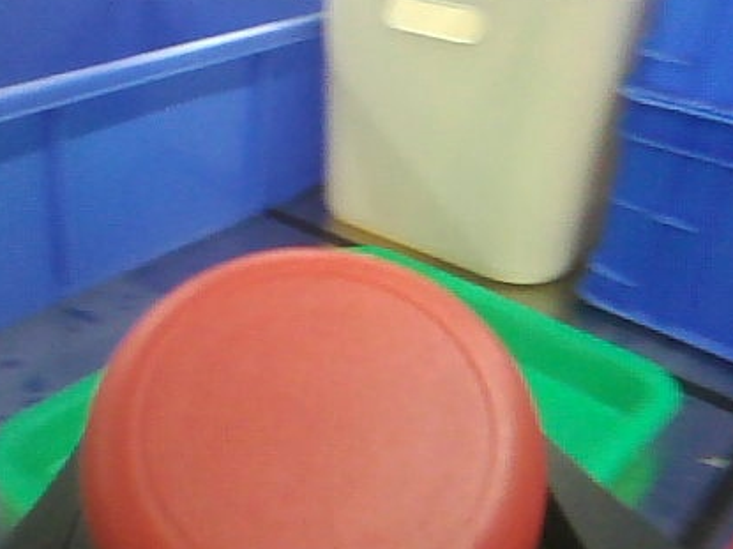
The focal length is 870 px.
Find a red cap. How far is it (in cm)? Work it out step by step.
Pixel: (315, 465)
Edges: (82, 471), (546, 471)
Apparent size = 546 - 82 = 464 px
Physical size: about 4.1 cm
Distance = focal length * physical size / apparent size = 870 * 4.1 / 464 = 7.7 cm
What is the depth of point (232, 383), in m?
0.08
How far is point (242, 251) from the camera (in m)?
0.71
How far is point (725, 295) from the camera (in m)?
0.57
